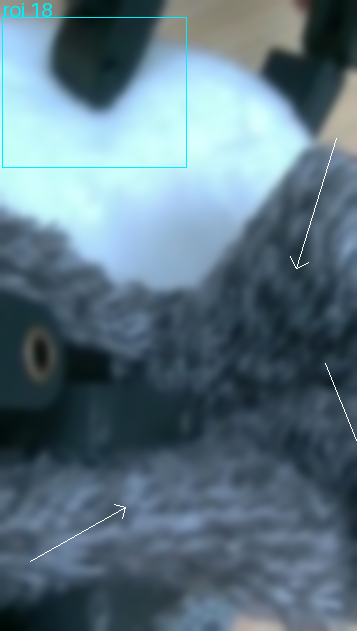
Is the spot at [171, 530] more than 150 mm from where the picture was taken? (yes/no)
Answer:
no
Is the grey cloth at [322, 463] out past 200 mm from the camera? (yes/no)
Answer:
no
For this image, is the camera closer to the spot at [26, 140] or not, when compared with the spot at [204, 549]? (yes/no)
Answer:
no
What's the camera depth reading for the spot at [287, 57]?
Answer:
About 192 mm from the camera.
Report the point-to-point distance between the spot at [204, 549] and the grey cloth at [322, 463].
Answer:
~21 mm
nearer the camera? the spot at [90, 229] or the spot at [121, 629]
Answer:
The spot at [121, 629] is in front.
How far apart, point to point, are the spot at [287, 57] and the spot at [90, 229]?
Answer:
I get 97 mm.
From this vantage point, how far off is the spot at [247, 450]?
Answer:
It's 91 mm away.
